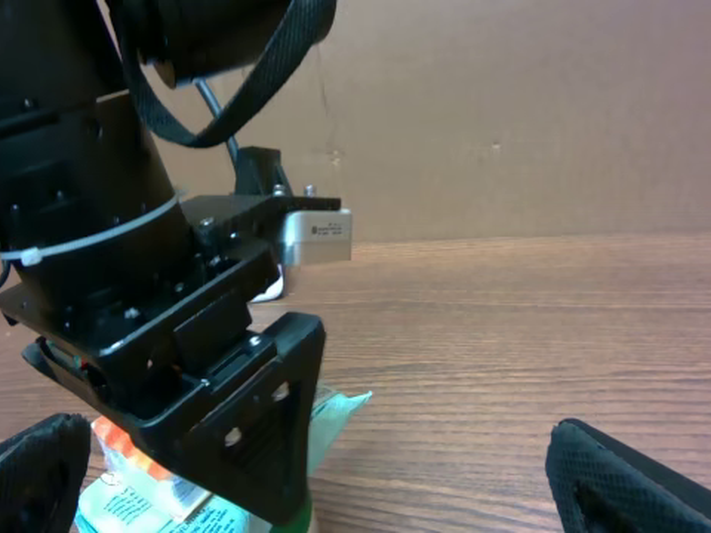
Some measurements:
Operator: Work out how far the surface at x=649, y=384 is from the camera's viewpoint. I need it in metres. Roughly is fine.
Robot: 0.36 m.
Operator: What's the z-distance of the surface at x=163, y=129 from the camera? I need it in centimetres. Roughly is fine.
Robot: 14 cm.
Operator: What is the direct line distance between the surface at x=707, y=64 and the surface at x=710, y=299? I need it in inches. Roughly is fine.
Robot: 9 in.
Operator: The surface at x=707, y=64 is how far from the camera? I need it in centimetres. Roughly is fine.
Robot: 49 cm.
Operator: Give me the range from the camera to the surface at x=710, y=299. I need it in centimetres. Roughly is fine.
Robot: 44 cm.
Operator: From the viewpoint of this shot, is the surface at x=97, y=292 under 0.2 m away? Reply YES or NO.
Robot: YES.
